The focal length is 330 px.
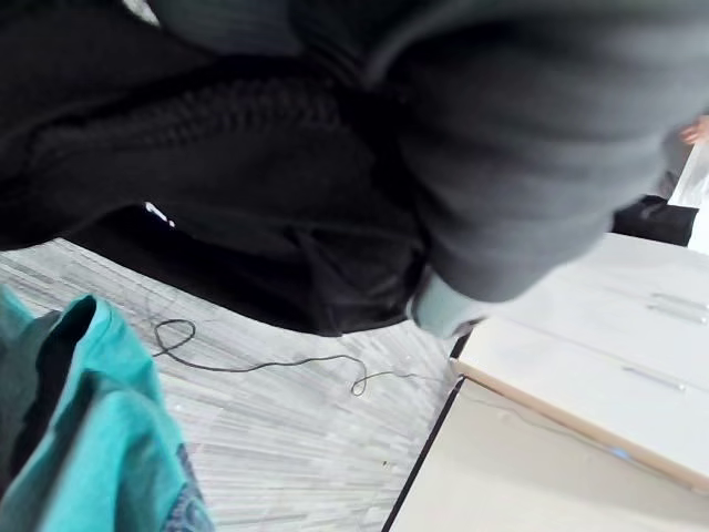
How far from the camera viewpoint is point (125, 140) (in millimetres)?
66

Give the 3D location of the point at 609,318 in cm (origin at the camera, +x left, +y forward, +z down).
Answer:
(-129.7, 176.8, 23.1)

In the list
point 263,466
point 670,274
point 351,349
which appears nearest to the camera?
point 263,466

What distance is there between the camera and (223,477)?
1006 mm

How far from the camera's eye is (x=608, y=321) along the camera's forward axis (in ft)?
5.794

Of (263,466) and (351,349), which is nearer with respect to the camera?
(263,466)

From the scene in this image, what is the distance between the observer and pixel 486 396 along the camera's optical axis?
2222 millimetres

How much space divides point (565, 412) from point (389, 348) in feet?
3.195

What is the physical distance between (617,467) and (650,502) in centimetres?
19.4

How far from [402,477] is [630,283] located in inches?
72.10

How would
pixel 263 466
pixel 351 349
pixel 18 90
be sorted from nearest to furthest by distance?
pixel 18 90 → pixel 263 466 → pixel 351 349

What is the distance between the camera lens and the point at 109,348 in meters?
0.157

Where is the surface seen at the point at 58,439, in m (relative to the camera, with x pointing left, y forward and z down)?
(0.114, 0.122, 0.061)

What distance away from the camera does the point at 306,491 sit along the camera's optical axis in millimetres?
1418

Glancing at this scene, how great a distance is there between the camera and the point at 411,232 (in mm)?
83

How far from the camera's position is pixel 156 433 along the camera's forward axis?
5.56 inches

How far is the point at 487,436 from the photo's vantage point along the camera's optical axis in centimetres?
210.5

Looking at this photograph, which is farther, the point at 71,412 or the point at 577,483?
the point at 577,483

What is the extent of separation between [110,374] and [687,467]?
2123 millimetres

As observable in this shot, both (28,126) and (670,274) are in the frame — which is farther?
(670,274)

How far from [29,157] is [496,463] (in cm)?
243.1

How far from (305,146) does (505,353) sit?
210.5 cm

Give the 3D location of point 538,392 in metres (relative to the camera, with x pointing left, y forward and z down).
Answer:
(-0.930, 1.783, 0.630)
